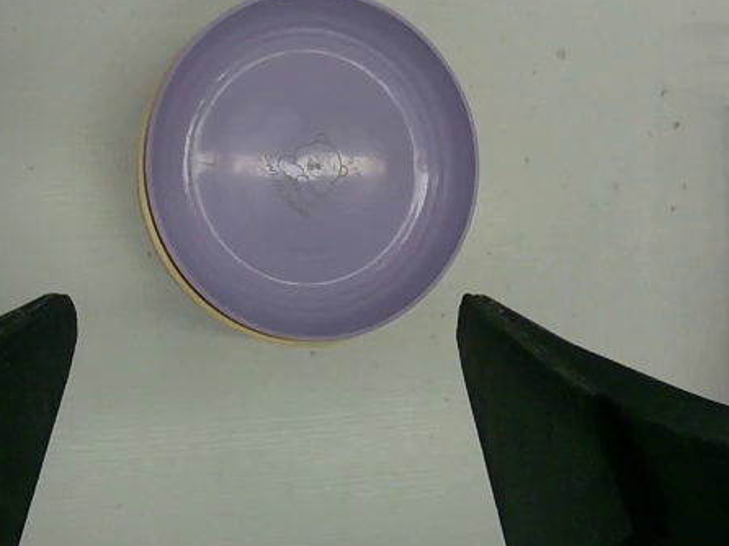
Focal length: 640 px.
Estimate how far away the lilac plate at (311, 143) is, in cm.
36.7
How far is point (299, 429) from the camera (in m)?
0.413
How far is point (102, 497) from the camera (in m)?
0.391
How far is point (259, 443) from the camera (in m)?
0.408
